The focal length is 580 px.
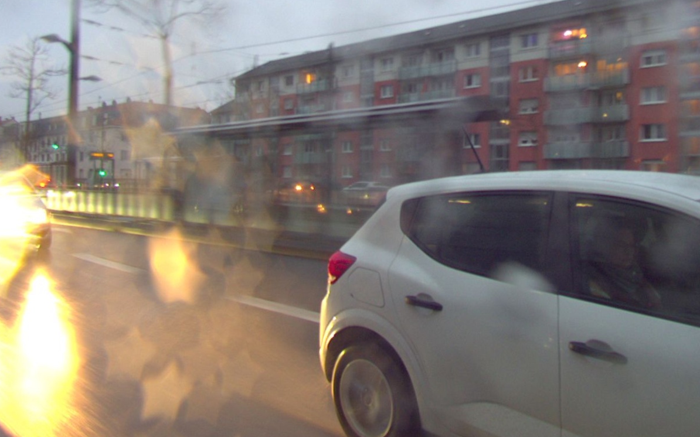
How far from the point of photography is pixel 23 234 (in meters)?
12.9

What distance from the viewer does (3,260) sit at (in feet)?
41.4

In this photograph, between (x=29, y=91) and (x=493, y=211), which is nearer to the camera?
(x=493, y=211)

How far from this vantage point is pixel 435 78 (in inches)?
2132

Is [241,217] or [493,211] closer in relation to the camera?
[493,211]

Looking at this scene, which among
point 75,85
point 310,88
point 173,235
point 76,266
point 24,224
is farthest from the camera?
point 310,88

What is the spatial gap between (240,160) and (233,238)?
71.9 inches

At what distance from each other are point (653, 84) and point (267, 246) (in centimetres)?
3709

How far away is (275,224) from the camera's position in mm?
13747

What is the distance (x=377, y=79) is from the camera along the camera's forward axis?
58.9 meters

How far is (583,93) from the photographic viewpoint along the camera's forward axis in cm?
4293

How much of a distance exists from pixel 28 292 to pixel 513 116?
1021 cm

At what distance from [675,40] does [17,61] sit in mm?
38944

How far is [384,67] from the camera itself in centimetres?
5867

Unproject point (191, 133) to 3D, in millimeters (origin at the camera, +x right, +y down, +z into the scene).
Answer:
(-3991, -2123, 15371)

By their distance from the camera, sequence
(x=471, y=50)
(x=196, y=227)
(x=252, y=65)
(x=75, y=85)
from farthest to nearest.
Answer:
(x=471, y=50)
(x=252, y=65)
(x=75, y=85)
(x=196, y=227)

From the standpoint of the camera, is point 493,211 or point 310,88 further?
point 310,88

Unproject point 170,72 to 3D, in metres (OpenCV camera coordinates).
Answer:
(-5.29, -4.25, 17.84)

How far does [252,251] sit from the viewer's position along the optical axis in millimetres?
11898

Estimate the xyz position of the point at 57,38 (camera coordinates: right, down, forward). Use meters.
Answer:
(-9.94, -6.05, 20.95)

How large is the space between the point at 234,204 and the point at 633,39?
36431 millimetres

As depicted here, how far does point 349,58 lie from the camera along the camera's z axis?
61421 millimetres

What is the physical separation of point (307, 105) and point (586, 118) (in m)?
35.2
